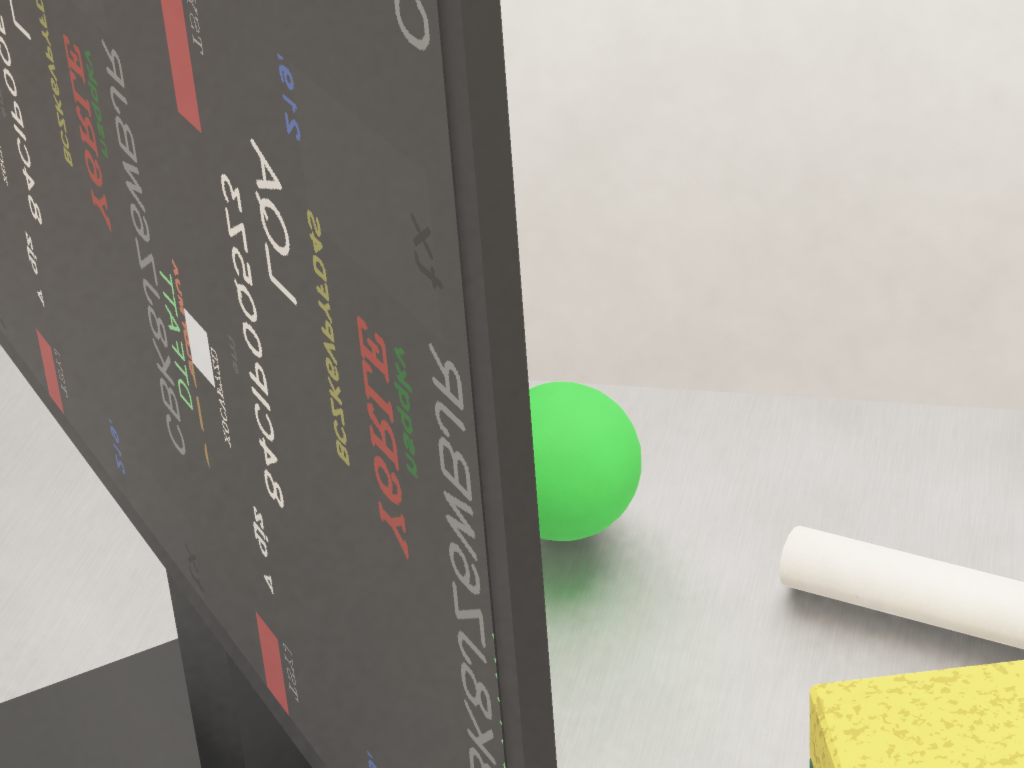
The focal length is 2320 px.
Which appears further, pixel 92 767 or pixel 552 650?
pixel 552 650

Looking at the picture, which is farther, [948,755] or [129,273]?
[948,755]

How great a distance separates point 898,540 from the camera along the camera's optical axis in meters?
0.965

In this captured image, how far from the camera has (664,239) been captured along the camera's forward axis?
1218mm

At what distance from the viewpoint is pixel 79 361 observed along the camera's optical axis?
30.80 inches

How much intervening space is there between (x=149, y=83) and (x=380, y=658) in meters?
0.162

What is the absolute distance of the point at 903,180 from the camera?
1.169 metres

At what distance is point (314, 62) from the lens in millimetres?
493

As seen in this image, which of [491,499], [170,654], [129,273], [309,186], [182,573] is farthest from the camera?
[170,654]

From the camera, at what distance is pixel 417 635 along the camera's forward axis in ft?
1.800

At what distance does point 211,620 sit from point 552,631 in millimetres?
229

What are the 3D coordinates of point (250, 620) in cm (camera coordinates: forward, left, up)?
(68.4, 7.7, -7.0)

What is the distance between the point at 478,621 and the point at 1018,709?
35.7 centimetres

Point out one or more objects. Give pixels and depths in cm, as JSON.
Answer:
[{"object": "ball", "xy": [581, 459], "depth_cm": 93.9}]

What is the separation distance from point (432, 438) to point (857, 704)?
1.184ft

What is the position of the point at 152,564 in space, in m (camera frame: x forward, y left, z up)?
(0.986, 0.153, -0.077)

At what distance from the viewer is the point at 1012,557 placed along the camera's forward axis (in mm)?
950

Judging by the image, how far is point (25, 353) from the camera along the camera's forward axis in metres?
0.859
